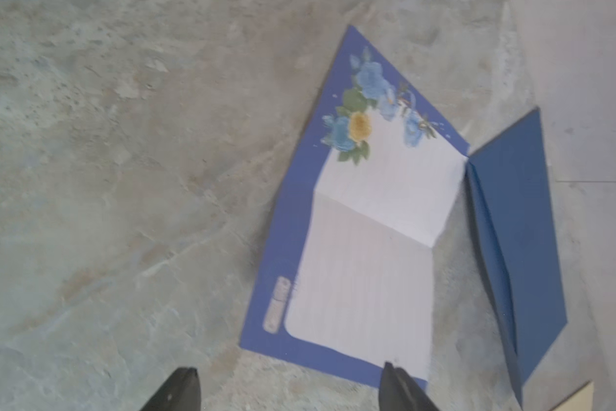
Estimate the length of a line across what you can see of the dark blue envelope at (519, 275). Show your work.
True span ≈ 21.9 cm
Edges: (500, 133), (532, 373)
Apparent span = √((532 - 500)² + (373 - 133)²) = 242 px
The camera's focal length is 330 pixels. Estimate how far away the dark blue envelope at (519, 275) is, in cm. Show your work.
Depth = focal length × true span / apparent span = 330 × 21.9 / 242 = 29.9 cm
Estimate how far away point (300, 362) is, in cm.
16.2
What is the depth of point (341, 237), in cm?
18.8
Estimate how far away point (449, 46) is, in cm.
22.3
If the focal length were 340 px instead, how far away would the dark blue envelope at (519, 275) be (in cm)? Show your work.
Depth = focal length × true span / apparent span = 340 × 21.9 / 242 = 30.8 cm
